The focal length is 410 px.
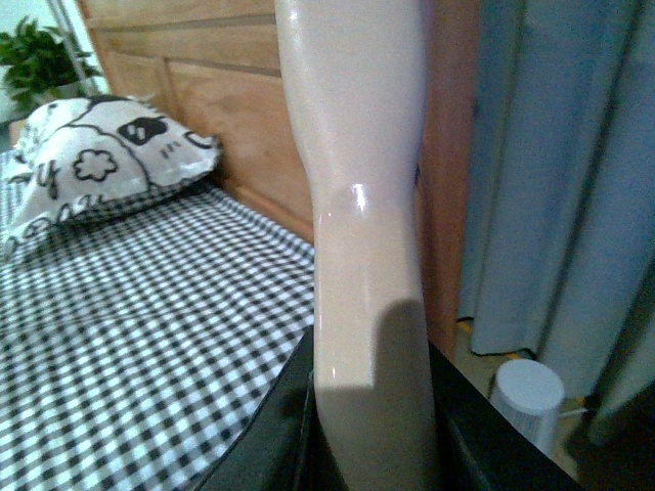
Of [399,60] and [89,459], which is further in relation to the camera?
[89,459]

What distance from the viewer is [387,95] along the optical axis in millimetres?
93

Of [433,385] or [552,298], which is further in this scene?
[552,298]

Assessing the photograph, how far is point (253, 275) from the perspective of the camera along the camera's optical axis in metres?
0.58

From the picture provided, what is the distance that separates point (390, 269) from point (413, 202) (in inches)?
0.94

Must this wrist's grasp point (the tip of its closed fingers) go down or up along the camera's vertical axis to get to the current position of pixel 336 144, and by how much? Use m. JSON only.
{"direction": "up", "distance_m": 0.046}

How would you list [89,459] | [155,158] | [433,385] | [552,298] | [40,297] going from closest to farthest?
[433,385]
[89,459]
[40,297]
[155,158]
[552,298]

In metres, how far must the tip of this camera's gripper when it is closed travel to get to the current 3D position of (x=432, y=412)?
0.03

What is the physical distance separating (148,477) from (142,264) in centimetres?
37.8

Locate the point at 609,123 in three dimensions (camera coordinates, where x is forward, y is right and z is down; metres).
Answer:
(0.732, 0.511, -0.231)

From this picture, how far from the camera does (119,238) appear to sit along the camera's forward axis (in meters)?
0.74

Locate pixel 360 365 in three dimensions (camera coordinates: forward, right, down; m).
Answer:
(0.072, 0.006, 0.021)

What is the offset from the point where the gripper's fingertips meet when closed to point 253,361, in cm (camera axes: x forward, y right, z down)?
(34.3, -8.9, 9.9)

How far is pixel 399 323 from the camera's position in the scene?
7.5cm

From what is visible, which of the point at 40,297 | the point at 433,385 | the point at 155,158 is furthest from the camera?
the point at 155,158

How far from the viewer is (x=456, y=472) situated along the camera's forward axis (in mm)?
67

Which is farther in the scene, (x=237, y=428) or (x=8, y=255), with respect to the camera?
(x=8, y=255)

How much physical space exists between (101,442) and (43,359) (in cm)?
17.4

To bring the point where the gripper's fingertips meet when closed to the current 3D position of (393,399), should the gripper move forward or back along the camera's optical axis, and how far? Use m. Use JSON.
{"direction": "back", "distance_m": 0.030}

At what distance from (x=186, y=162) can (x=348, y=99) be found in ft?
2.39

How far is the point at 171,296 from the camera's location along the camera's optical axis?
0.56m

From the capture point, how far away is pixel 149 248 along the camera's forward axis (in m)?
0.69

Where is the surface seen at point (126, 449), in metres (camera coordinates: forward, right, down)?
(0.372, -0.186, 0.184)

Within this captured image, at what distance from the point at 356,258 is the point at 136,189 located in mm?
734

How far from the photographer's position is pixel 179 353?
46.8cm

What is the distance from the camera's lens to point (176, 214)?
79.5 centimetres

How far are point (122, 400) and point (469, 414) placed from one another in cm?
44.2
